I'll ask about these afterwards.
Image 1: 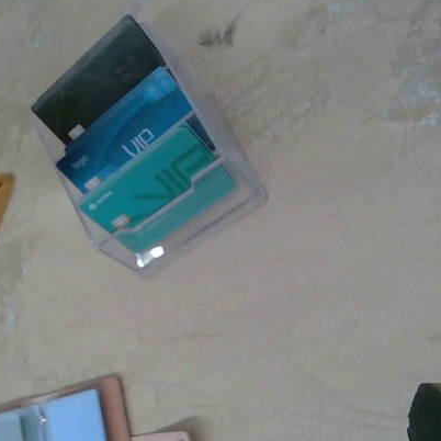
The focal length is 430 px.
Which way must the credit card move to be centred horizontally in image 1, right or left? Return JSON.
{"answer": "right"}

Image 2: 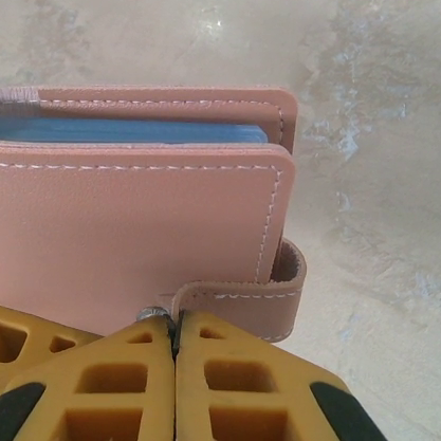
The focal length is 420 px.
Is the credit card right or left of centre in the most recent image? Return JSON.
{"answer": "left"}

